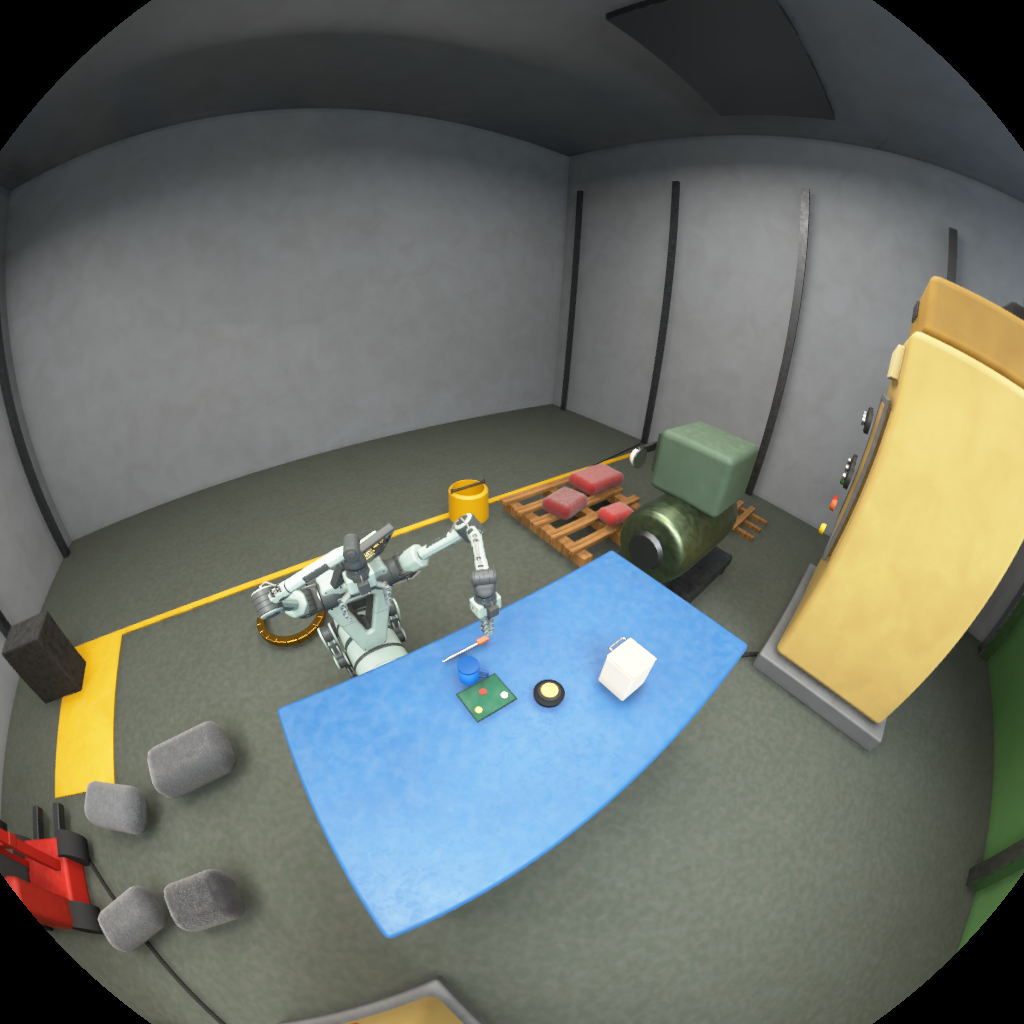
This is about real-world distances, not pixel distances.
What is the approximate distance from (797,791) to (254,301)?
21.263 ft

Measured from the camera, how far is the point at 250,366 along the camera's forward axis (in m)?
3.580

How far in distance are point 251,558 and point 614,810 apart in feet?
10.926

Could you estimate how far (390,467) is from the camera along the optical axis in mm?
4380

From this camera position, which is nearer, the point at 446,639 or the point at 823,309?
the point at 446,639

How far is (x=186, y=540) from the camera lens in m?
2.902

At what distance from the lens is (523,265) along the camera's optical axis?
515.7 centimetres

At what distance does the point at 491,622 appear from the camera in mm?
1152

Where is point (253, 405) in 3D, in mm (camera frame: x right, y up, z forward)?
(-3231, 1331, 3824)

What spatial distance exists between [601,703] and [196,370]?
505.8cm

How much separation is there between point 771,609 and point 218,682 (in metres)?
4.155

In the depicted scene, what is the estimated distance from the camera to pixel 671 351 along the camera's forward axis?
15.255ft

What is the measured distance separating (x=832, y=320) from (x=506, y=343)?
4.763 m

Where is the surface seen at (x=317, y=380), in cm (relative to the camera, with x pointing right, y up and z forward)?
(-251.1, 169.8, 423.1)

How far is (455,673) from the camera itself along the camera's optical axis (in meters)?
1.190

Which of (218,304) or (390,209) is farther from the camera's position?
(390,209)

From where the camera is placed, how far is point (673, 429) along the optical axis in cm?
234.3

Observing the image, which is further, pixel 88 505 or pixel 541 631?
pixel 88 505

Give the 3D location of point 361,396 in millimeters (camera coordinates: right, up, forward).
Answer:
(-2059, 1580, 4724)

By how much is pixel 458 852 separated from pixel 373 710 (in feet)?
1.716

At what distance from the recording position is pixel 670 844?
47.23 inches
